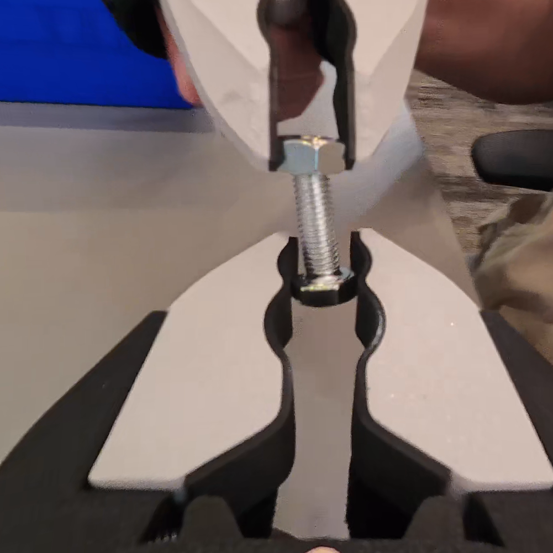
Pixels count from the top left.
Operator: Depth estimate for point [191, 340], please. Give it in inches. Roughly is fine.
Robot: 4 in
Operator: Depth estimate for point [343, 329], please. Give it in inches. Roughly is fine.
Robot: 10 in
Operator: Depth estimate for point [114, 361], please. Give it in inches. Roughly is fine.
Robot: 3 in
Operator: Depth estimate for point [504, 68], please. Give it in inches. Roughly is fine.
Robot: 13 in
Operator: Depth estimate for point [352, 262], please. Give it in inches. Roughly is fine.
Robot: 5 in
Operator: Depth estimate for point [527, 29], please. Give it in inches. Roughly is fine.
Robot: 13 in
